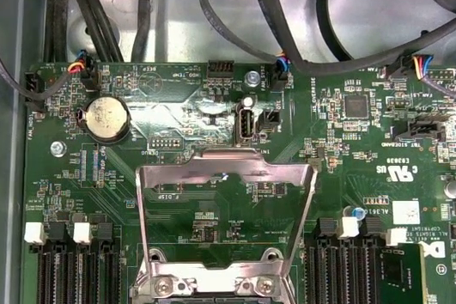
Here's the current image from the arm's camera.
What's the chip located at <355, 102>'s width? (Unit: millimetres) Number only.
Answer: 11
